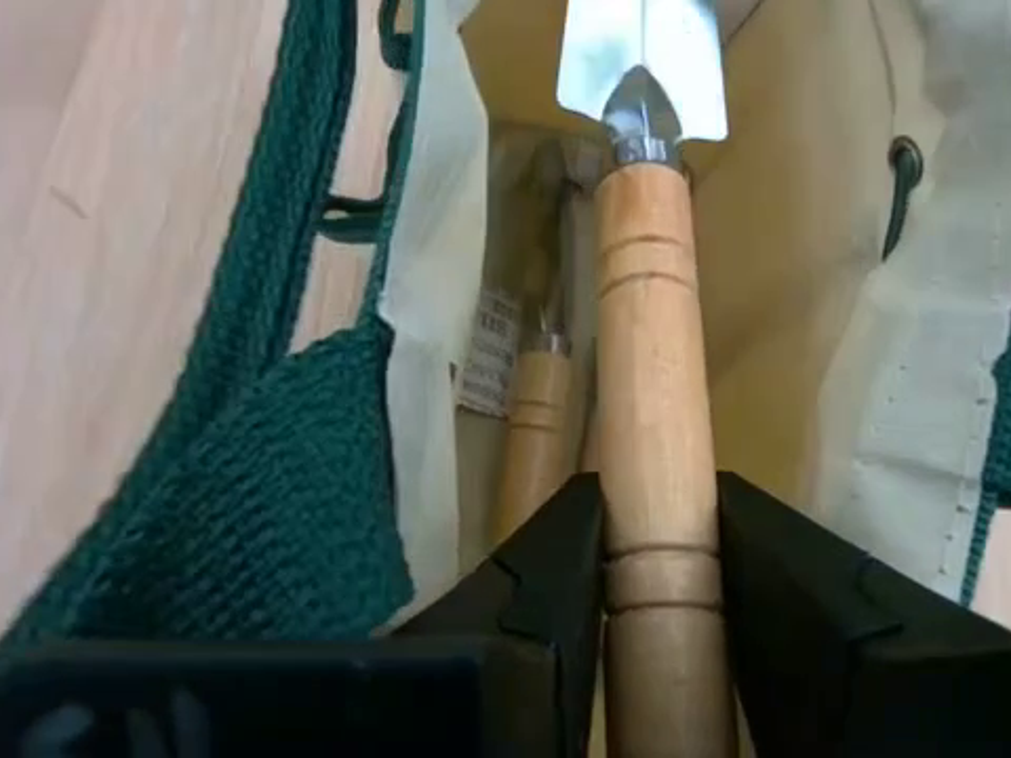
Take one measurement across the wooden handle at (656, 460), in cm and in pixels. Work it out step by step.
Real size: about 1.5 cm
Edges: (601, 463), (713, 458)
Size in pixels = sqrt((713 - 601)^2 + (463 - 458)^2) = 112 px
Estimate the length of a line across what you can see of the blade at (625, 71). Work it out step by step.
Real size: about 3.0 cm
Edges: (561, 71), (721, 71)
Size in pixels = 721 - 561 = 160 px
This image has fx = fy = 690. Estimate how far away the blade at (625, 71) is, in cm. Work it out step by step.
Depth = focal length * real size / size in pixels = 690 * 3.0 / 160 = 12.9 cm
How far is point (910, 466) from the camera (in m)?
0.092
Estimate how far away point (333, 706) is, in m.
0.035
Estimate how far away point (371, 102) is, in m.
0.231
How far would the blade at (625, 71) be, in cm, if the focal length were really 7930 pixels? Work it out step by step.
Depth = focal length * real size / size in pixels = 7930 * 3.0 / 160 = 148.7 cm
